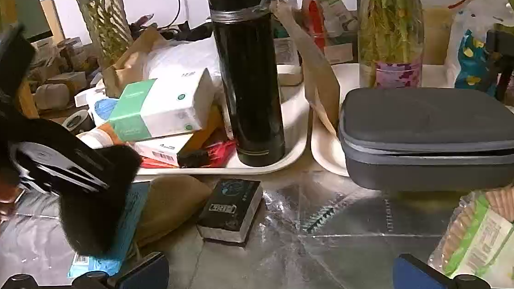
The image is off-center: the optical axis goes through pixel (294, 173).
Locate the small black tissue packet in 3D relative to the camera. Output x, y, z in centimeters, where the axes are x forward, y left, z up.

[34.8, 5.4, -3.9]

